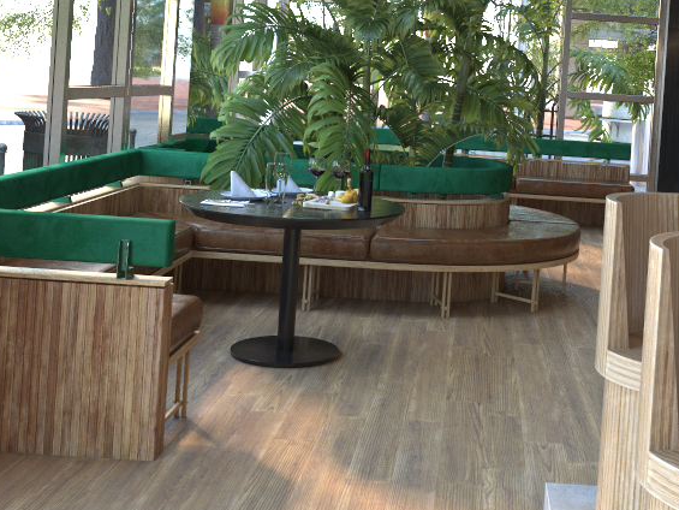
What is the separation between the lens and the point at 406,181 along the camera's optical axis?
6.67 metres

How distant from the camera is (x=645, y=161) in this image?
35.1 feet

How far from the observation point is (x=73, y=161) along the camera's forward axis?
5.88 metres

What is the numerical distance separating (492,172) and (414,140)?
27.1 inches

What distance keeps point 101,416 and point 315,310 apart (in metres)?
2.51

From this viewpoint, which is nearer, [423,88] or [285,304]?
[285,304]

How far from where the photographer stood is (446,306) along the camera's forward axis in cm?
640

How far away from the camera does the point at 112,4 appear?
21.7ft

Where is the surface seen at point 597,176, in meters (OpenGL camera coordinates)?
(2.60, 0.77, -10.60)

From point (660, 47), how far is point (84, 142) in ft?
20.7

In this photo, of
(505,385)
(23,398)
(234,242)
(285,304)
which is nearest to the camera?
(23,398)

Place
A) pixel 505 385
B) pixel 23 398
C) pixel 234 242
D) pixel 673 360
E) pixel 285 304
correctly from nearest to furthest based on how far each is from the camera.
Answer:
pixel 673 360
pixel 23 398
pixel 505 385
pixel 285 304
pixel 234 242

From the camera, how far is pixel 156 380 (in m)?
4.01

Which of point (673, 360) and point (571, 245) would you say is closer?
point (673, 360)

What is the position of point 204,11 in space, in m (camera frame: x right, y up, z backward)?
(-0.89, 1.59, -7.04)

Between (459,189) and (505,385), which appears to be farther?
(459,189)

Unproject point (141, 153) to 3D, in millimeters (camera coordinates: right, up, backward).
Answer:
(-1223, 640, -6854)

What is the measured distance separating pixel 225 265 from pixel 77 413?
2.89 meters

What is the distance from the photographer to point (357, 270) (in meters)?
6.80

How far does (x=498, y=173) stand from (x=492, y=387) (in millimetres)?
2151

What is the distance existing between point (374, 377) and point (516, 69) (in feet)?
9.34

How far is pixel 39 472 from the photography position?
13.0ft

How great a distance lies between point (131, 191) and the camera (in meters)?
6.78
